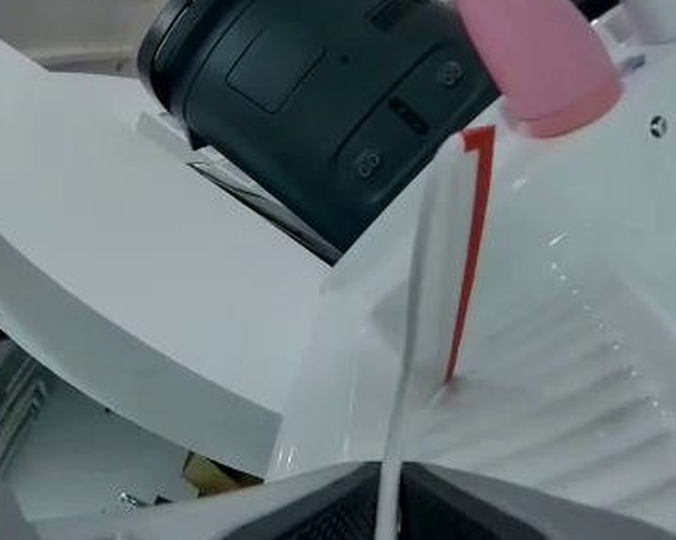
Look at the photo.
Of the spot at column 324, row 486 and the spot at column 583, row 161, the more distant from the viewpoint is the spot at column 583, row 161.
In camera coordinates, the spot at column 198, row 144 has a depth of 62.3 centimeters.
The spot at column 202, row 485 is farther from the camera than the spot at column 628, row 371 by 100.5 centimeters.
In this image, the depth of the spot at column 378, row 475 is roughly 8.4 centimeters.
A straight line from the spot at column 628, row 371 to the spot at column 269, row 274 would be 31.9 centimeters long.
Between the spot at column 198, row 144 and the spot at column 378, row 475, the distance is 73.2 centimeters.
